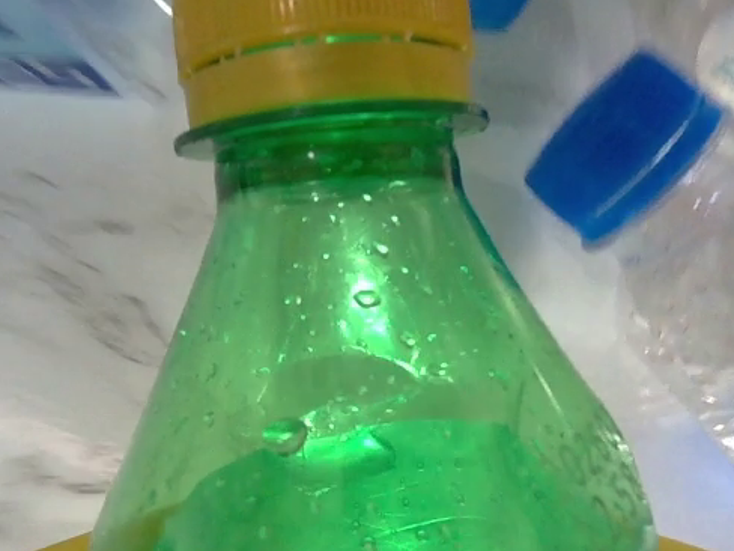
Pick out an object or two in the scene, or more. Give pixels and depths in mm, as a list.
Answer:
- green bottle (382, 443): 56 mm

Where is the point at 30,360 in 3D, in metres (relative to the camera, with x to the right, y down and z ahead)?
(-0.064, 0.016, 0.113)

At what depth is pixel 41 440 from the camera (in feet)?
0.373

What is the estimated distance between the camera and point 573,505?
0.059 metres

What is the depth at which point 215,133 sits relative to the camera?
0.228ft

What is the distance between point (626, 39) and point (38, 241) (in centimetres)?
12.5

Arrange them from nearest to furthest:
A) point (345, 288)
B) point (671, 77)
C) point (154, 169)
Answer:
point (345, 288), point (671, 77), point (154, 169)

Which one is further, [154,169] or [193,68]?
[154,169]

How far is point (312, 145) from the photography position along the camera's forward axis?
0.067 m

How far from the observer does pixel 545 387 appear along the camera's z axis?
0.210 feet

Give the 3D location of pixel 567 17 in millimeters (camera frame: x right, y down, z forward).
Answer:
(42, -53, 125)

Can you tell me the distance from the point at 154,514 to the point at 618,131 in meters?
0.082

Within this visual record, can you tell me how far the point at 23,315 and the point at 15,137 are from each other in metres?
0.033

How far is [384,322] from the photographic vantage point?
0.062 metres

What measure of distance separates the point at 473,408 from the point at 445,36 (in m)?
0.042

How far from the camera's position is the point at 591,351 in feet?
0.413

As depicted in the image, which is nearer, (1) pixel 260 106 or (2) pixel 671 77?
(1) pixel 260 106

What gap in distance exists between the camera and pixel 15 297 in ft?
0.371
